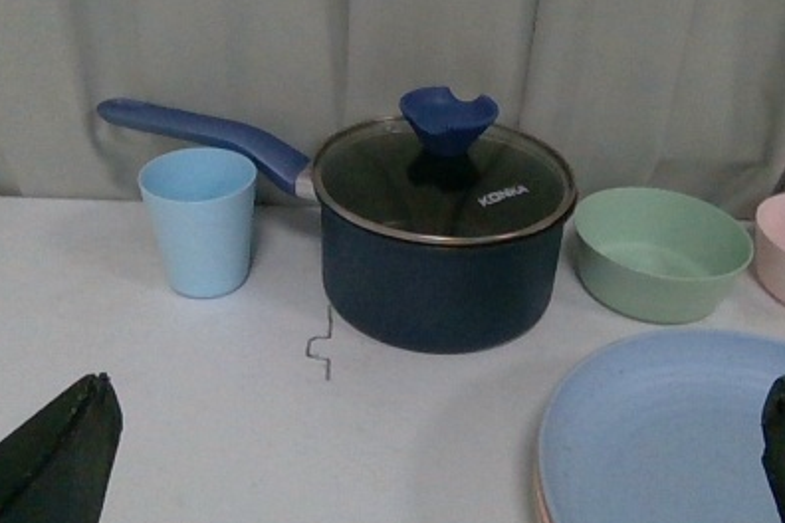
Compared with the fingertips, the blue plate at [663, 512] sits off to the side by 0.143 meters right.
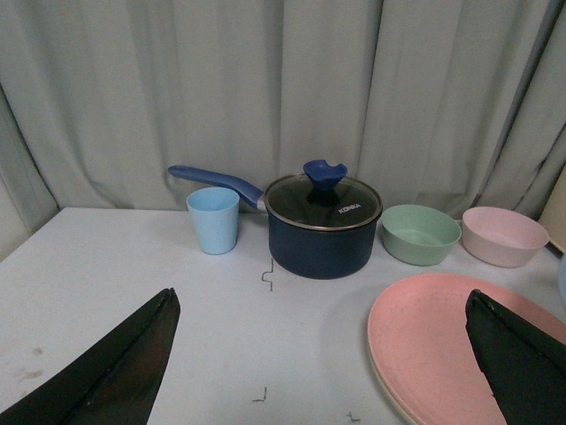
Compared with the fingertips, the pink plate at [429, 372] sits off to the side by 0.141 meters right.
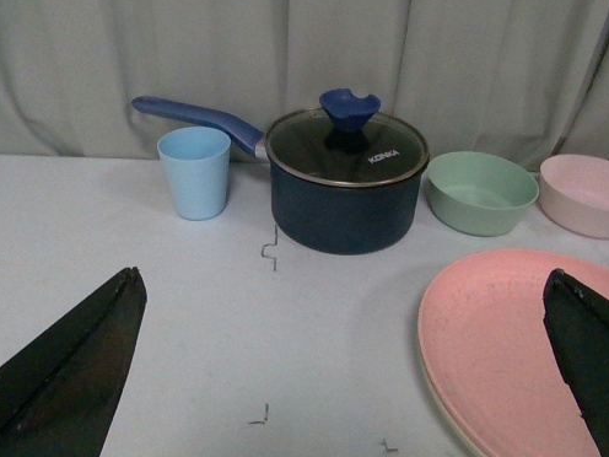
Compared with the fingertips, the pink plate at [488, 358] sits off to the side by 0.146 meters right.
